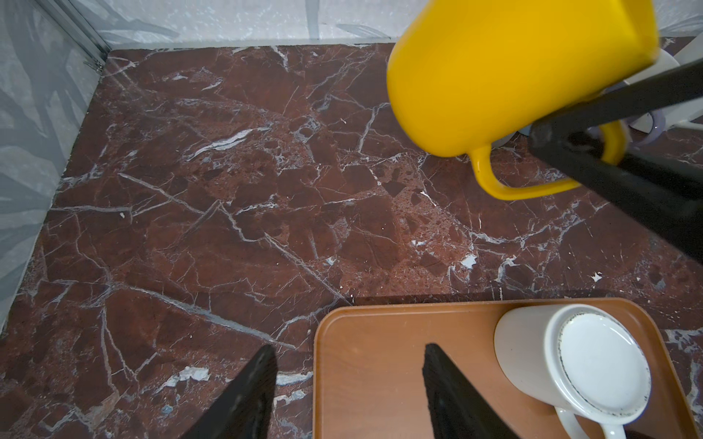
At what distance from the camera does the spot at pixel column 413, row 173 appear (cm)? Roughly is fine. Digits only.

35

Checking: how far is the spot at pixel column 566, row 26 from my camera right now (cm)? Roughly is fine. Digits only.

8

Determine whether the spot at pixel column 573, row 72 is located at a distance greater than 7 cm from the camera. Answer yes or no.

yes

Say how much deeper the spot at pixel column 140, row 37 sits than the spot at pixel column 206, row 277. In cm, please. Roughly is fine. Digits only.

15

